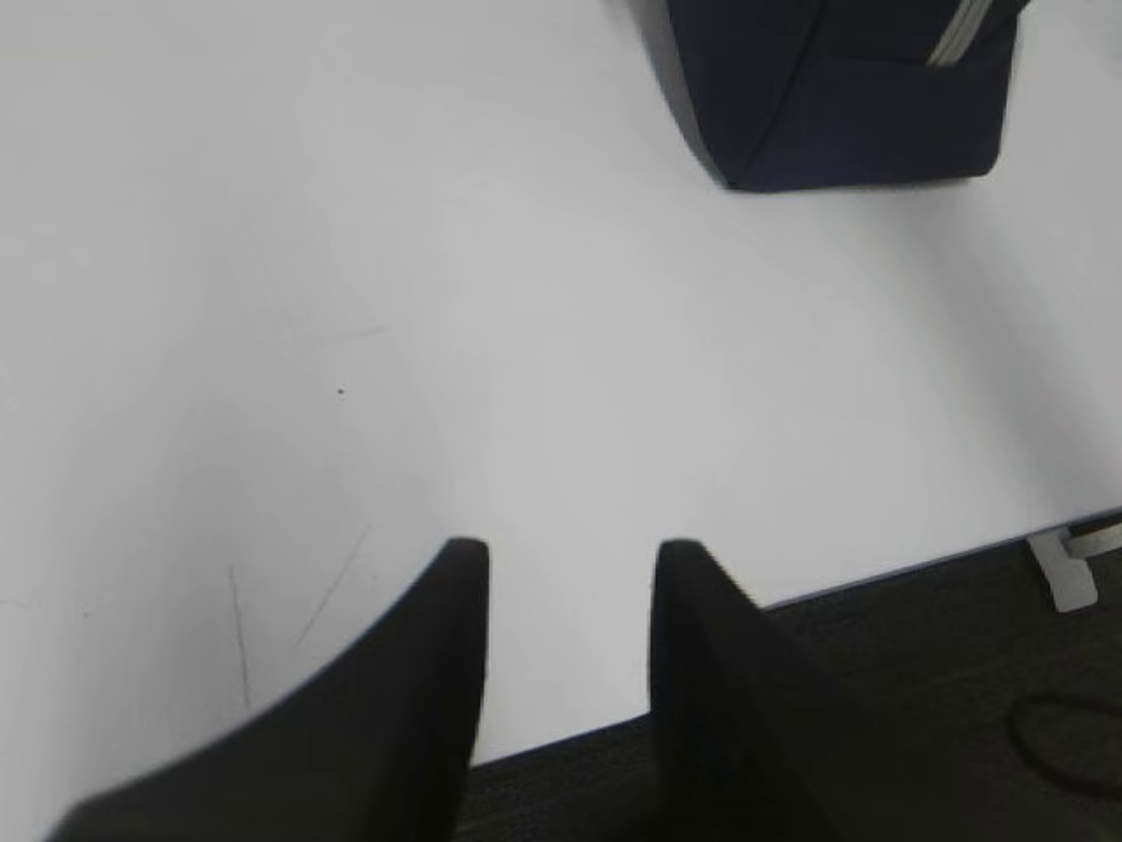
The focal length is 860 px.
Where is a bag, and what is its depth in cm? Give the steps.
Pixel: (812, 92)
Edge pixels: (691, 96), (1005, 96)
Apparent size = 1005 − 691 = 314 px
Physical size ≈ 14.4 cm
Distance from the camera = focal length × physical size ÷ apparent size = 860 × 14.4 ÷ 314 = 39.4 cm
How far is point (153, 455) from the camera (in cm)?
35.7
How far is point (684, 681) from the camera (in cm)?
9.9
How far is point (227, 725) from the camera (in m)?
0.314
